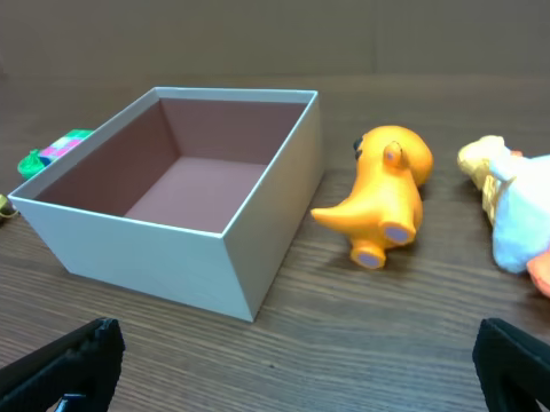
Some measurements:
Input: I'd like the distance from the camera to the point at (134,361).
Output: 268mm from the camera.
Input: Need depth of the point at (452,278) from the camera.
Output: About 273mm.
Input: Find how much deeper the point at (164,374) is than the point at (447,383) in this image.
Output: It's 37mm deeper.
